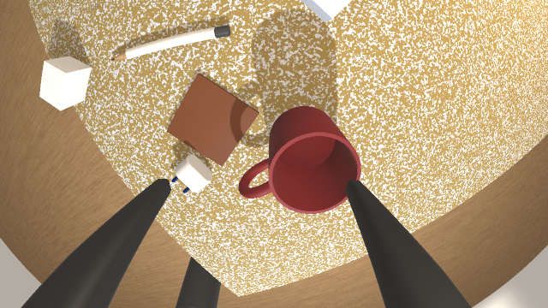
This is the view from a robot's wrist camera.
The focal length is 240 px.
[request] Along the tool's up/down axis, how far is the marker from the gripper's pointing line in centimetres? Return JSON. Count up as positive.
[reply] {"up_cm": 6.7}
[request] camera view, up or down, to get the fingers pointed at the cube located at (64, 81)
Return JSON.
[reply] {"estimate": "up"}
[request] How far left/right must the TCP travel to sit in line with the mug in centimetres? Return JSON. Use signs: + is right.
[reply] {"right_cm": 4.1}
[request] How far away from the fingertips is the hex key in centimetres? Return JSON.
[reply] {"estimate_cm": 28.6}
[request] Is the gripper going to be short of the mug even after moving 19 cm in the direction it points? Return JSON.
[reply] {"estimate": false}
[request] What distance lies between the tile located at (211, 120) and the tips of the gripper in centimetres? Return JSON.
[reply] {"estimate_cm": 16.1}
[request] Please check if the fingers are aligned to the plug within 5 cm. Return JSON.
[reply] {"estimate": false}
